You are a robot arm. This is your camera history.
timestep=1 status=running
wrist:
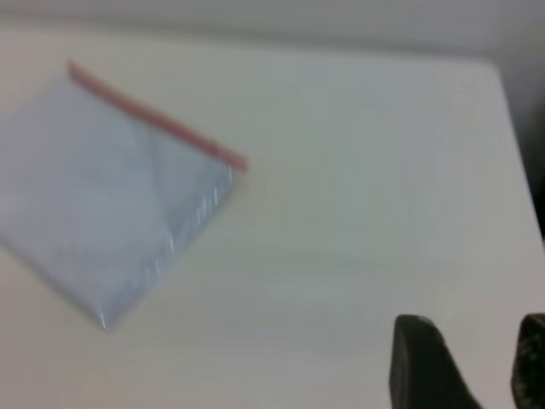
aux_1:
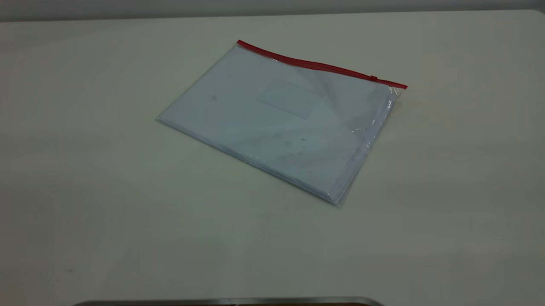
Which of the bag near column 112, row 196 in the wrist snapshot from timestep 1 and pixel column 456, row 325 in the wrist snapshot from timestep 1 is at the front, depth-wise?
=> pixel column 456, row 325 in the wrist snapshot from timestep 1
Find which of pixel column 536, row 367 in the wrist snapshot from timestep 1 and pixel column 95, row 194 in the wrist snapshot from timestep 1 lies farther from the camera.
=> pixel column 95, row 194 in the wrist snapshot from timestep 1
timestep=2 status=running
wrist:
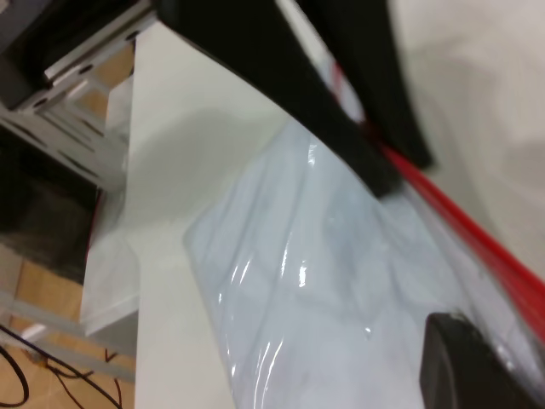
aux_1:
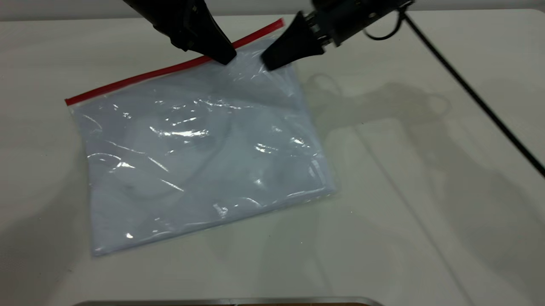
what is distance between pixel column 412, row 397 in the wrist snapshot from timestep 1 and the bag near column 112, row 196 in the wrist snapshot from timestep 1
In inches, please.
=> 21 inches
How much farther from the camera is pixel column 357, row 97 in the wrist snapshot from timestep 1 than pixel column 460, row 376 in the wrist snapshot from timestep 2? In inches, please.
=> 23 inches
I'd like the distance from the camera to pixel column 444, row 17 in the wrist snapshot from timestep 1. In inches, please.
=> 28 inches
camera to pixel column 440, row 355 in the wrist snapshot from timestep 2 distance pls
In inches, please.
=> 4 inches
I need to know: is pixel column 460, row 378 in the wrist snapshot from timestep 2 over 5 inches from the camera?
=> no
